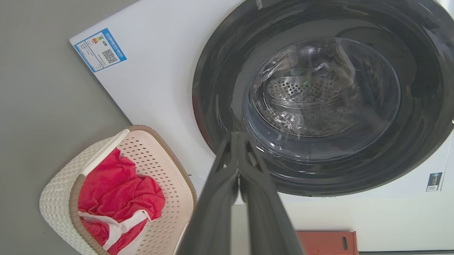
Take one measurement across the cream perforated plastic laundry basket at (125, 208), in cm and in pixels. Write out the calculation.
Real span ≈ 24.7 cm
Edge pixels: (81, 253), (176, 158)
Span in the image = √((176 − 81)² + (253 − 158)²) = 134 px
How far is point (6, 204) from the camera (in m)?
0.334
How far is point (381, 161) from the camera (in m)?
0.456
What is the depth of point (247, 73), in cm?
42.5
